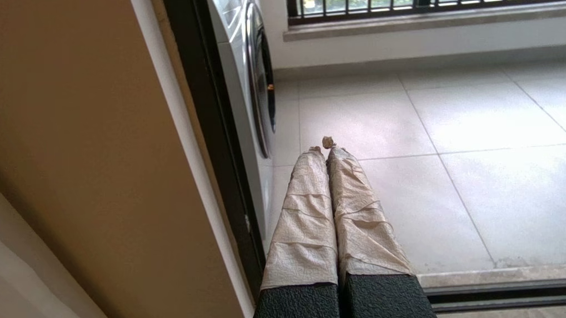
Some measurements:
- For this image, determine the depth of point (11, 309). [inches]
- Roughly 22.3 in.
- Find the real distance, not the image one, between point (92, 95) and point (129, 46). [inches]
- Approximately 3.7 in.
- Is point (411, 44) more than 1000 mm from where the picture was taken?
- Yes
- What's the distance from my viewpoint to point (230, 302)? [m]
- Close to 0.837 m.
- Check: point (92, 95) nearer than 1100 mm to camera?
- Yes
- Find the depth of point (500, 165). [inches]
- It's about 55.0 in away.
